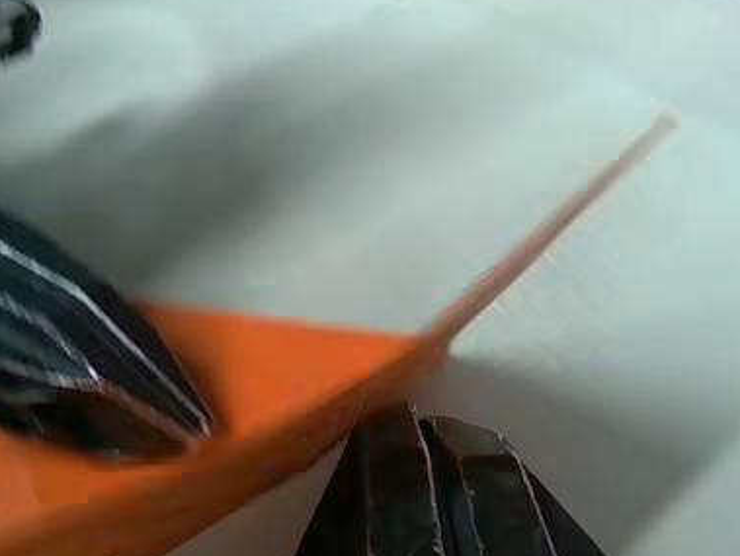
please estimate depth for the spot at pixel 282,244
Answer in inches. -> Roughly 6.0 in
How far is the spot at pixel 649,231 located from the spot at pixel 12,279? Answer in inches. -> Roughly 4.4 in
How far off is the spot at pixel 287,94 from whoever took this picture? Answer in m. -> Roughly 0.188 m
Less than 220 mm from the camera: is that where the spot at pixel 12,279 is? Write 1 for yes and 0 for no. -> 1
